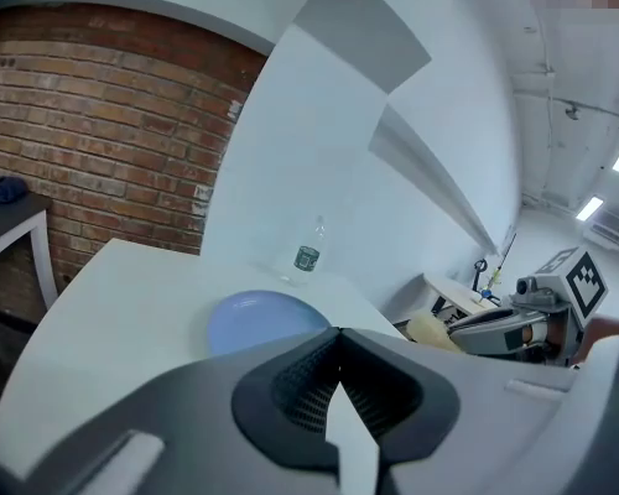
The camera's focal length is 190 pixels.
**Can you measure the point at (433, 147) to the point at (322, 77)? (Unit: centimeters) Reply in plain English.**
The Euclidean distance from the point at (433, 147) to the point at (322, 77) measures 71.0 cm.

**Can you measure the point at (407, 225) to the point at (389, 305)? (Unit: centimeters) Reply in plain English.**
The Euclidean distance from the point at (407, 225) to the point at (389, 305) measures 78.7 cm.

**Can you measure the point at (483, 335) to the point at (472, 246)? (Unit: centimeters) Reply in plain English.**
The Euclidean distance from the point at (483, 335) to the point at (472, 246) measures 298.7 cm.

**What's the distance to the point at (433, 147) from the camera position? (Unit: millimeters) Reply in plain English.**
Seen from the camera, the point at (433, 147) lies at a depth of 777 mm.

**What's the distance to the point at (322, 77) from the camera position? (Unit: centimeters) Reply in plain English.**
The point at (322, 77) lies at roughly 43.3 cm from the camera.

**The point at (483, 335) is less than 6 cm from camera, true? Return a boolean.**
False

